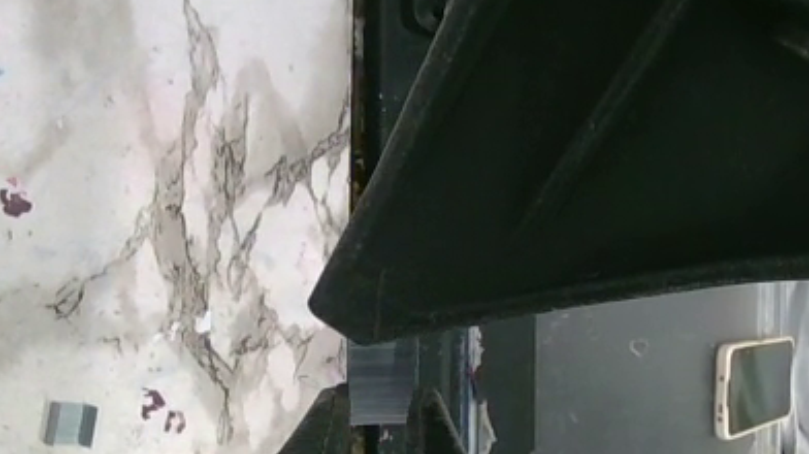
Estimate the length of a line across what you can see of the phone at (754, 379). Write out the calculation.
Physical size ≈ 8.1 cm
Endpoints: (754, 341), (754, 432)
Size in pixels = 432 - 341 = 91 px
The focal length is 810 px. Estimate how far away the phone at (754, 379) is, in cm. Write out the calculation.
Distance from the camera = focal length * physical size / size in pixels = 810 * 8.1 / 91 = 72.1 cm
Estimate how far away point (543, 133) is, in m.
0.11
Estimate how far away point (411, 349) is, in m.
0.15
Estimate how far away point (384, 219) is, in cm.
12.6
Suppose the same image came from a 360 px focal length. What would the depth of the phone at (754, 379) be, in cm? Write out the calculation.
Distance from the camera = focal length * physical size / size in pixels = 360 * 8.1 / 91 = 32.0 cm
